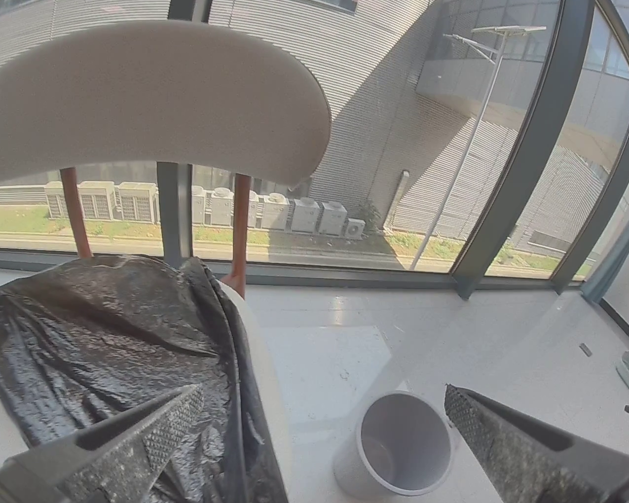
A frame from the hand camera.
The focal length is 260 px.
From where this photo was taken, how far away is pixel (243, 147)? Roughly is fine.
Around 28 cm.
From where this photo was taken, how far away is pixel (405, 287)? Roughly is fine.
Around 127 cm.
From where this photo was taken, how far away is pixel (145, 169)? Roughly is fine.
Around 74 cm.
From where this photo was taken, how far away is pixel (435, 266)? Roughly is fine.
Around 139 cm.
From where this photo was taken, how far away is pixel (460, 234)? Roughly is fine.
Around 130 cm.
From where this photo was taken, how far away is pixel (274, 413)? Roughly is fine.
Around 25 cm.
